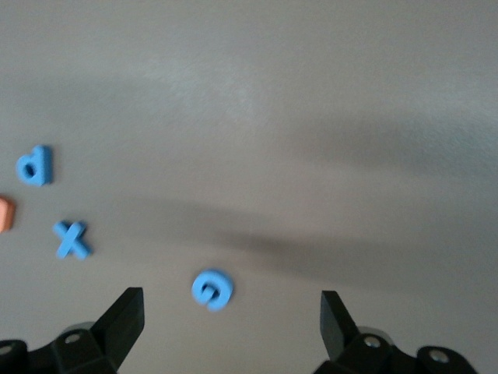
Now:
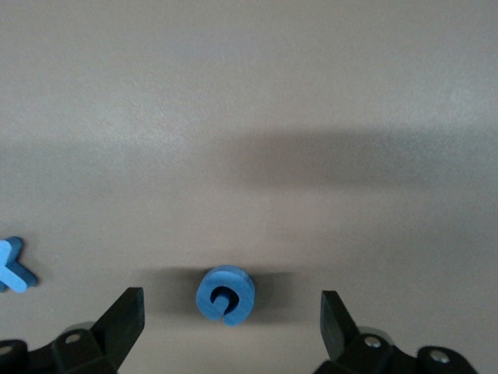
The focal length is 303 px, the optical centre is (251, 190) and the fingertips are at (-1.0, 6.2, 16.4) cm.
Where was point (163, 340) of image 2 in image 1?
[169, 320]
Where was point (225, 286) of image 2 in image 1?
[213, 282]
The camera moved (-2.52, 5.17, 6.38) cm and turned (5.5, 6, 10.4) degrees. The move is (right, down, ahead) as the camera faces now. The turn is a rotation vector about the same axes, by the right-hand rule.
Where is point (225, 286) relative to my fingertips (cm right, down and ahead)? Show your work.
Same point in image 1: (213, 282)
Lens distortion: small
Without the rotation = (213, 282) rotated by (-5.5, -6, -10.4) degrees = (199, 325)
Disparity in y = 325 - 286 = 39 px
Pixels from centre = 325 - 190 = 135 px
Depth = (focal length * move down - pixels from centre * move ahead) / disparity = (303 * 5.17 - 135 * 6.38) / 39 = (1566.51 - 861.3) / 39 = 705.21 / 39 = 18.1 cm
Right of the camera = (x - centre x) * depth / focal length = (225 - 251) * 18.1 / 303 = -1.6 cm
Down from the camera = (y - centre y) * depth / focal length = (286 - 190) * 18.1 / 303 = 5.7 cm
From the fingertips = (right, down, depth) - fingertips = (-1.6, 5.7, 18.1) - (-1.0, 6.2, 16.4) = (-0.6, -0.5, 1.7) cm
Between the fingers? no
